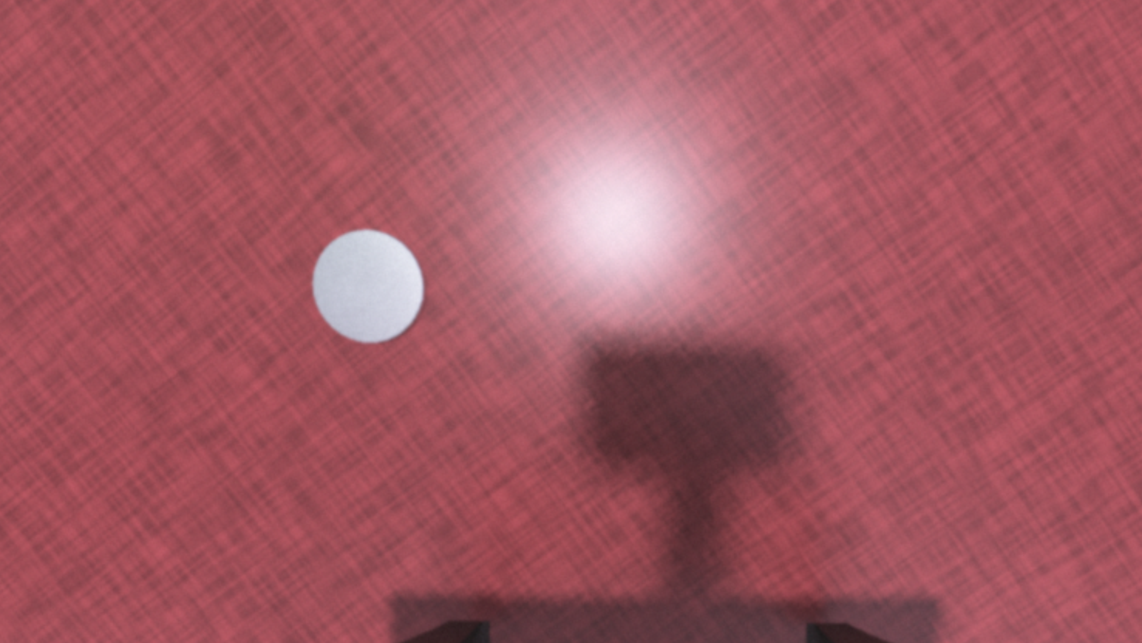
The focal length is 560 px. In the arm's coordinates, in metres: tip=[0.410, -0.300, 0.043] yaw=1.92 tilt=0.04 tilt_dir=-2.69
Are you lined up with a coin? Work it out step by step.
Coin: pixel (370, 286)
Spot straight below the gripper: (646, 621)
Offset right in the picture ≈ -0.060 m
Offset up in the picture ≈ 0.076 m
Picture right, in the arm's axes = (cos(yaw), sin(yaw)) = (cos(1.92), sin(1.92)) = (-0.342, 0.940)
Picture up, in the arm's axes = (-sin(yaw), cos(yaw)) = (-0.940, -0.342)
Move = offset right × picture right + offset up × picture up = -0.060 × (-0.342, 0.940) + 0.076 × (-0.940, -0.342) = (-0.051, -0.082) m
Target = tip + move = (0.410, -0.300) + (-0.051, -0.082) = (0.359, -0.382) m
Distance to move = √((-0.051)² + (-0.082)²) = 0.097 m
Lined up (within 0.02 m)? 0.097 ≥ 0.02, so no
